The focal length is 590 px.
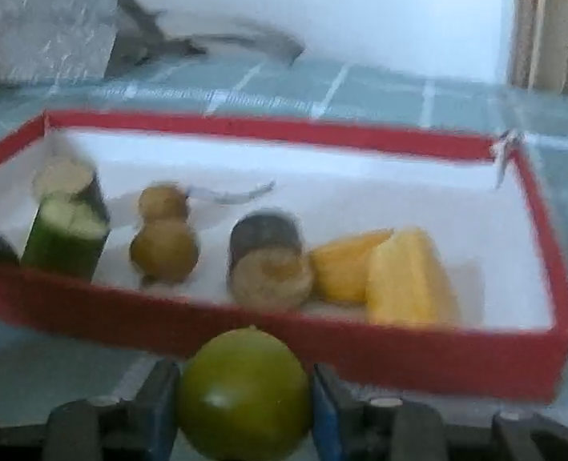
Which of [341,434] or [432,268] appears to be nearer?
[341,434]

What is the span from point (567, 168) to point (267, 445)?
14.86 inches

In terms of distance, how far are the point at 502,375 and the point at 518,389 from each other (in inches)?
0.41

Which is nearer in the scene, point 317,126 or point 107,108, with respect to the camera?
point 317,126

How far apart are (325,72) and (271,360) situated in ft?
1.732

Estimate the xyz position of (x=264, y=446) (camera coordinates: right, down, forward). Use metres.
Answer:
(-0.004, 0.046, 0.121)

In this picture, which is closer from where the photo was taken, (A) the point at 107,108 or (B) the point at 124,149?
(B) the point at 124,149

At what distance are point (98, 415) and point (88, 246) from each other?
6.62 inches

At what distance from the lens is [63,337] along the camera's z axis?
0.770ft

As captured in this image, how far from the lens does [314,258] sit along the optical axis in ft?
0.854

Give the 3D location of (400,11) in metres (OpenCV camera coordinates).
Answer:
(0.159, -0.293, 0.756)

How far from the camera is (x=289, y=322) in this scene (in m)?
0.204

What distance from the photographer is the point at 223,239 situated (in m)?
0.307

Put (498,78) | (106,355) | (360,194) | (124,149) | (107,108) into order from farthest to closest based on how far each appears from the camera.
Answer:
(498,78) → (107,108) → (124,149) → (360,194) → (106,355)

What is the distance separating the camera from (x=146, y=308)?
0.213 metres

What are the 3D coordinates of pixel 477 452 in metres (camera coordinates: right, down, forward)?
(0.031, 0.035, 0.087)

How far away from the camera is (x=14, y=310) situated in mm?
234

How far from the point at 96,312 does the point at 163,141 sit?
190 mm

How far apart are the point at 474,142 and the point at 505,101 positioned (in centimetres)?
24.8

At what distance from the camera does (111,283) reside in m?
0.270

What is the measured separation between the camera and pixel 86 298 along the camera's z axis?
0.217m

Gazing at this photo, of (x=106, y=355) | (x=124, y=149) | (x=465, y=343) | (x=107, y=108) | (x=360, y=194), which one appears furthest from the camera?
(x=107, y=108)

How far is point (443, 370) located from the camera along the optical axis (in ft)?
0.673
